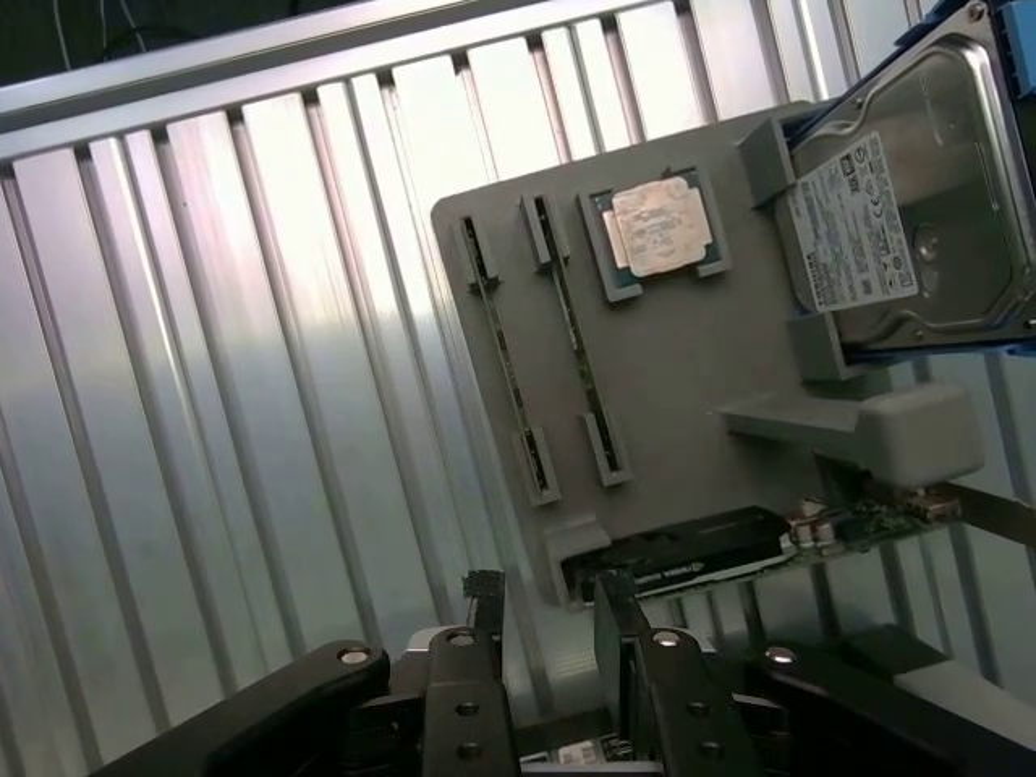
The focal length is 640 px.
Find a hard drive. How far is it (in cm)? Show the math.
Position in the image: (904, 219)
Opposite edges: (879, 74), (933, 347)
Size in pixels = √((933 - 879)² + (347 - 74)²) = 278 px
True size ≈ 10.0 cm
Distance from the camera = focal length × true size / size in pixels = 640 × 10.0 / 278 = 23.0 cm
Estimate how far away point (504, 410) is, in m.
0.32
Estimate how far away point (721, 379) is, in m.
0.33
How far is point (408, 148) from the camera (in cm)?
32.9
